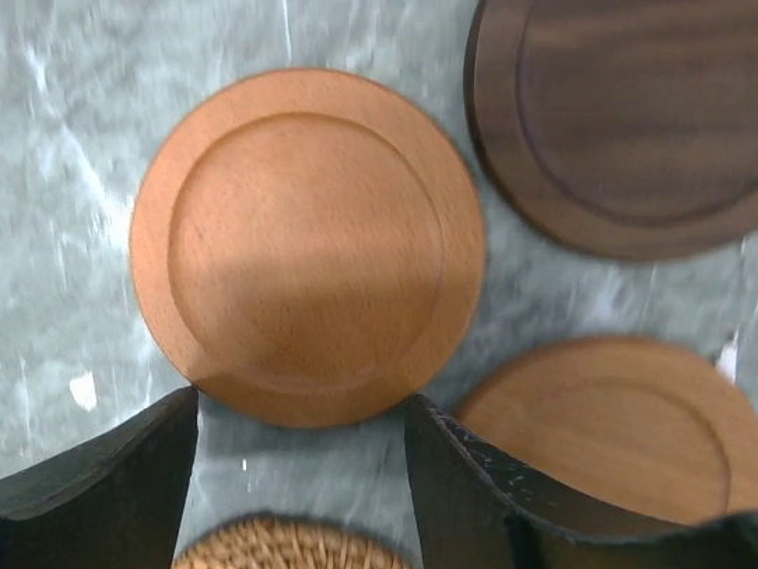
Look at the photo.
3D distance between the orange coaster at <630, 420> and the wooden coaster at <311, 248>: 9.5 cm
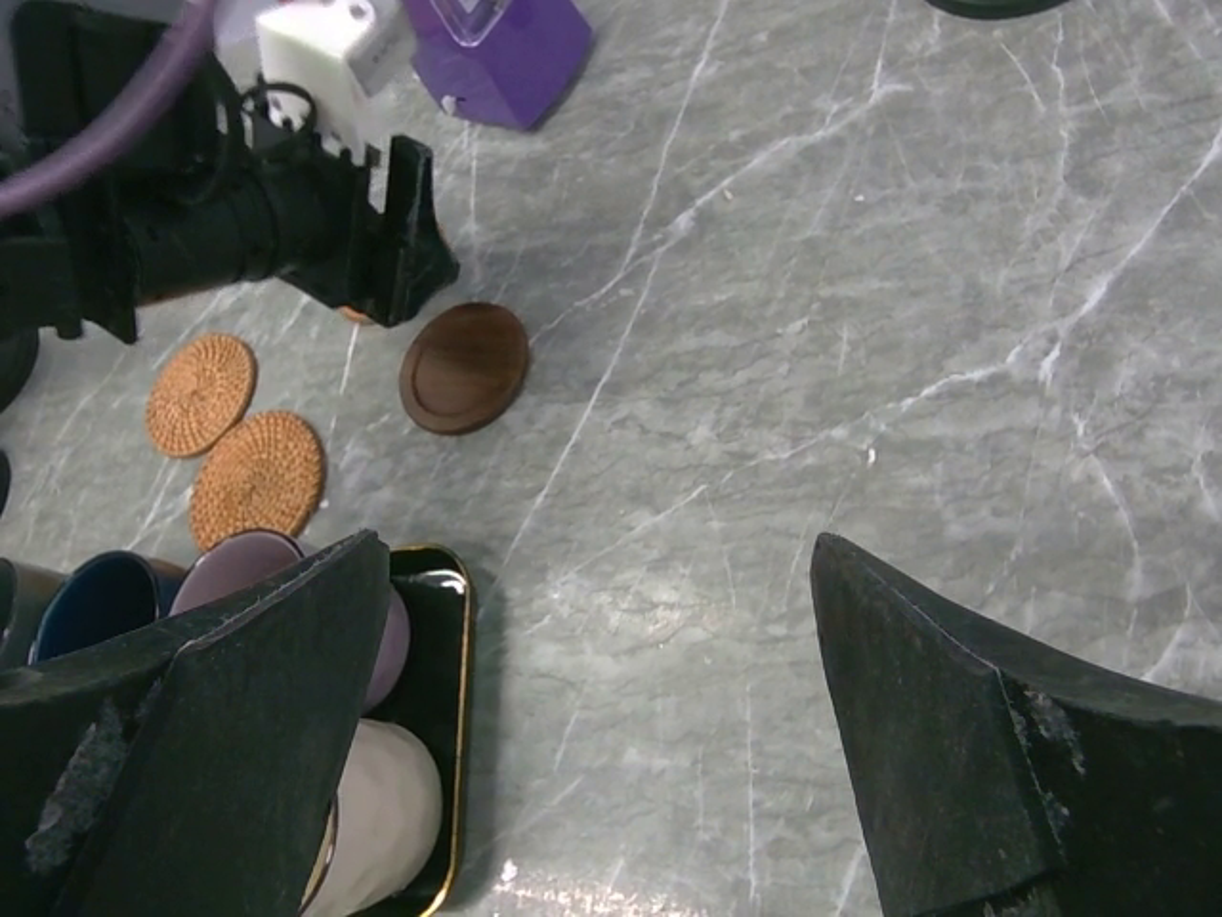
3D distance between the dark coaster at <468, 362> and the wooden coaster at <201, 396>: 22.6 cm
